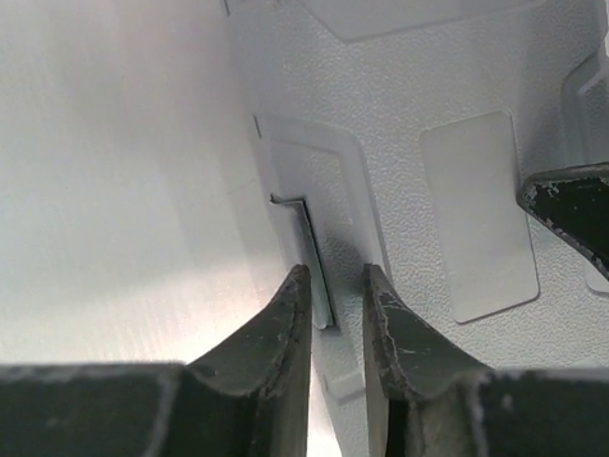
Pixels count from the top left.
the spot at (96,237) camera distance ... 18.0 cm
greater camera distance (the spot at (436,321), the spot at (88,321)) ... The spot at (88,321)
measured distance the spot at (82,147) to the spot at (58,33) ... 3.7 cm
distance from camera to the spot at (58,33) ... 16.6 cm
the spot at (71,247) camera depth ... 17.9 cm
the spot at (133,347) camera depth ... 18.9 cm
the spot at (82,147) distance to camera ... 17.4 cm
